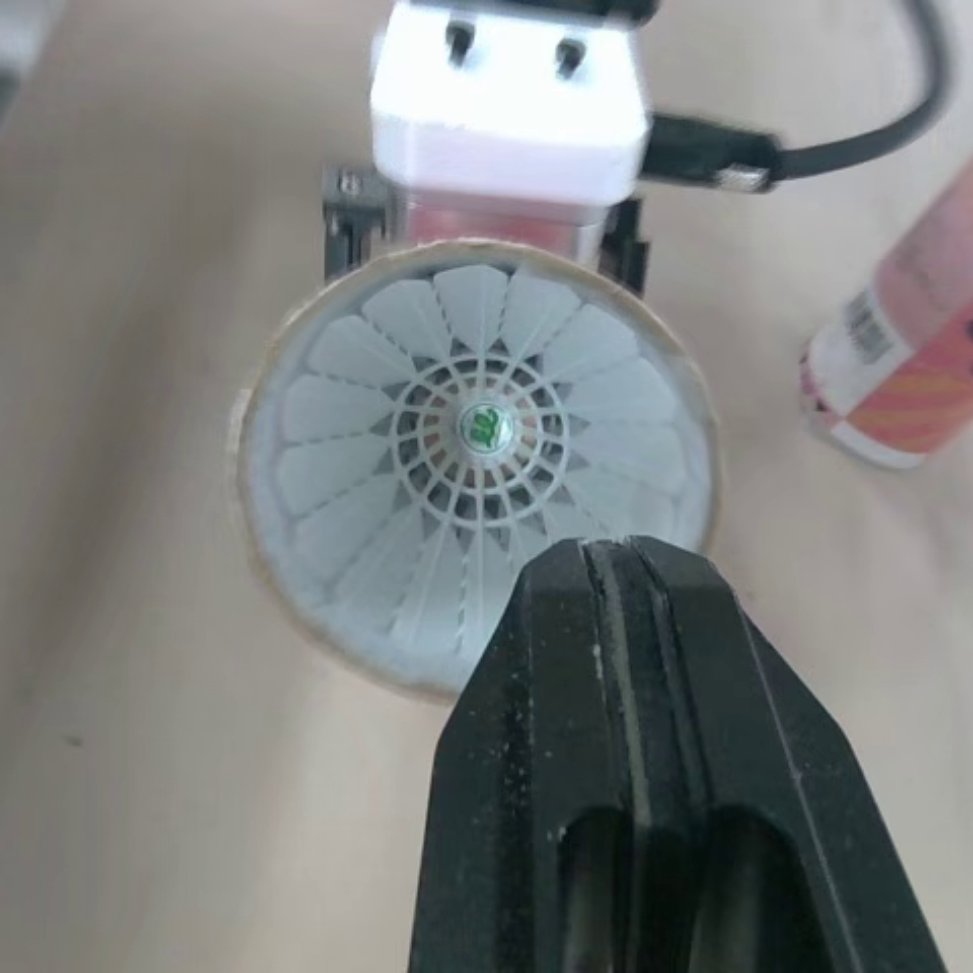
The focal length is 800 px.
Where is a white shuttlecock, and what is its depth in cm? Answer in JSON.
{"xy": [469, 406], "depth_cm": 14.5}
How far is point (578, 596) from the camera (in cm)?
7.2
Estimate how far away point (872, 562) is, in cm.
29.0
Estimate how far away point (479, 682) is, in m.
0.068
